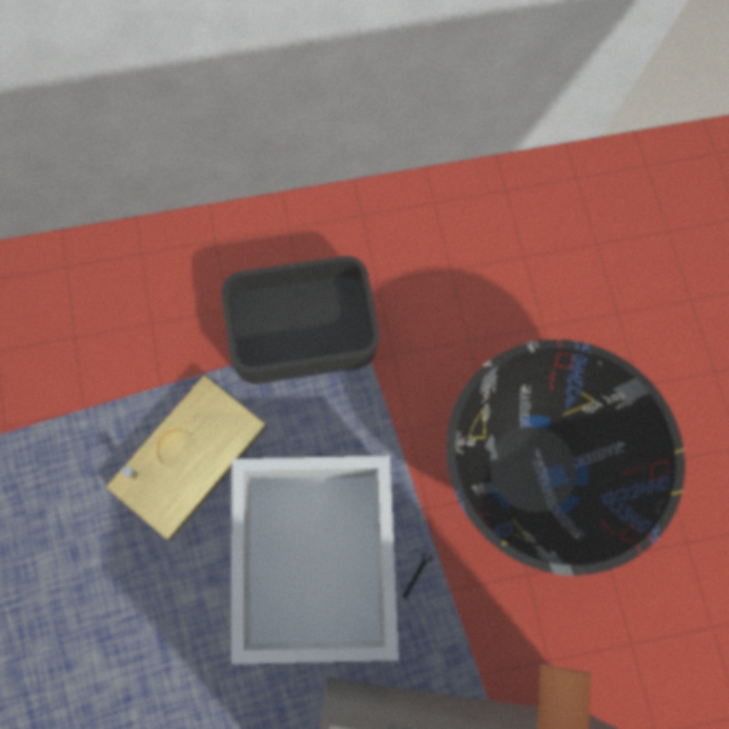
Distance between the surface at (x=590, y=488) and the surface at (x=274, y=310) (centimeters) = 23
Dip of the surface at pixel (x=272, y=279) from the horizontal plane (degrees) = 86
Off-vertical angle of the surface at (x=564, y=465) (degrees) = 89
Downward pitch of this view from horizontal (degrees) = 73
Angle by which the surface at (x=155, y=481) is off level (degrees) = 0
